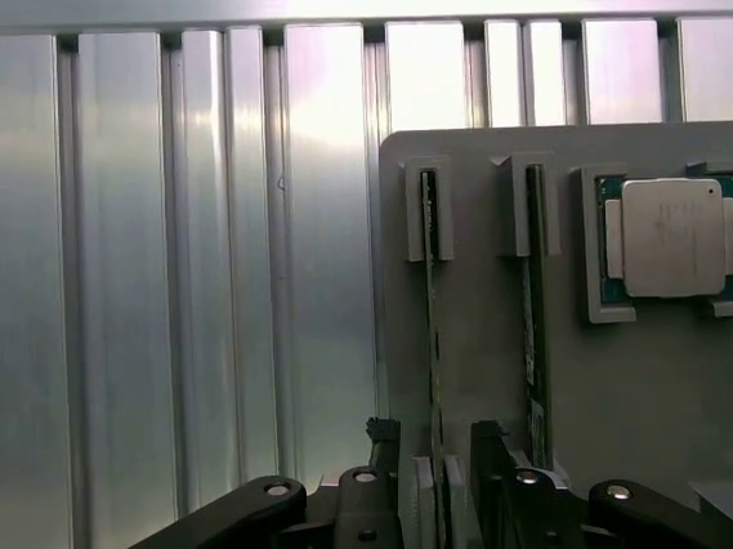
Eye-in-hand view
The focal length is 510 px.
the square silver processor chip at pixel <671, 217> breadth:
38 millimetres
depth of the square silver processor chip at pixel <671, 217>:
182 millimetres
